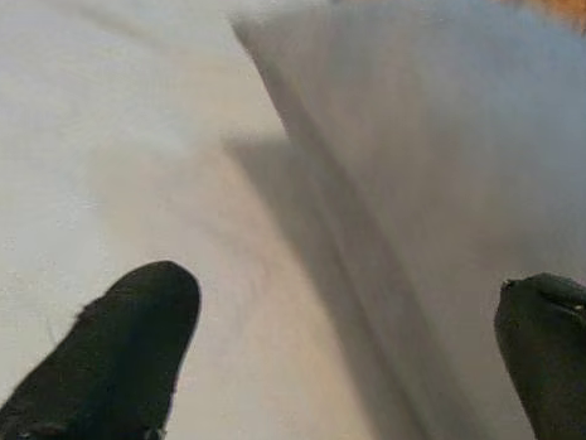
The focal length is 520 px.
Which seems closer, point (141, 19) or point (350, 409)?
point (350, 409)

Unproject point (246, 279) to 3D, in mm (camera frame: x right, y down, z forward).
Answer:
(-27, 34, 294)

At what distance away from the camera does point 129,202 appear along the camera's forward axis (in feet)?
1.045

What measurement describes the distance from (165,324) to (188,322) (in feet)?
0.036

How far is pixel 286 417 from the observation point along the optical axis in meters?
0.241

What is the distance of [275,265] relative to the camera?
0.305m

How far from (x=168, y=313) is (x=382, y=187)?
0.493 ft

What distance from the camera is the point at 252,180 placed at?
352 millimetres

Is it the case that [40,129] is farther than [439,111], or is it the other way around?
[40,129]

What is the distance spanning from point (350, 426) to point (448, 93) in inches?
6.41

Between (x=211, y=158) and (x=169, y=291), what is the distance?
0.914ft

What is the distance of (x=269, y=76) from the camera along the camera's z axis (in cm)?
28.4

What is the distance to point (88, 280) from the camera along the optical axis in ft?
0.900

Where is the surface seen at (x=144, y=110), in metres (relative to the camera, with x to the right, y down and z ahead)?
(-0.110, -0.080, 0.385)

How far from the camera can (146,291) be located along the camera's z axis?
0.280ft

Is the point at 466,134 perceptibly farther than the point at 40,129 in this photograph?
No

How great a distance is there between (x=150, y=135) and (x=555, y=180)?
10.52 inches

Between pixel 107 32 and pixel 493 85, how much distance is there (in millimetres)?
349

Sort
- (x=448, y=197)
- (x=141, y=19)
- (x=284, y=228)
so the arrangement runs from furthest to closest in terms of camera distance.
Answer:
(x=141, y=19) > (x=284, y=228) > (x=448, y=197)

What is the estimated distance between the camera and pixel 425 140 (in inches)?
8.73

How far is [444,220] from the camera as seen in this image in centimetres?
19.9

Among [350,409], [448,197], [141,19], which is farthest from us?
[141,19]

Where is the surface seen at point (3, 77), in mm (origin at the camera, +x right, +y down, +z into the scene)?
(-211, -103, 382)
